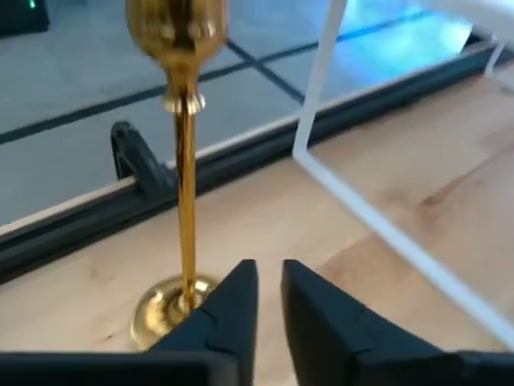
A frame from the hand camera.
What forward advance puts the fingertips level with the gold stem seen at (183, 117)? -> The gold stem seen at (183, 117): 0.016 m.
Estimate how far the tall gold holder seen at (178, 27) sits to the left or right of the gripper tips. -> Looks like 0.023 m left.
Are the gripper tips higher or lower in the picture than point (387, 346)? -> In the picture, the gripper tips appear higher than point (387, 346).
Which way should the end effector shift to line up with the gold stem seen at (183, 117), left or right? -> It's left for the gold stem seen at (183, 117).
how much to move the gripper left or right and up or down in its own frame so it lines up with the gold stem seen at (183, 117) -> Shift 0.026 m left and 0.044 m up.
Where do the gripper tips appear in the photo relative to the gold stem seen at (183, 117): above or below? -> In the photo, the gripper tips are below the gold stem seen at (183, 117).
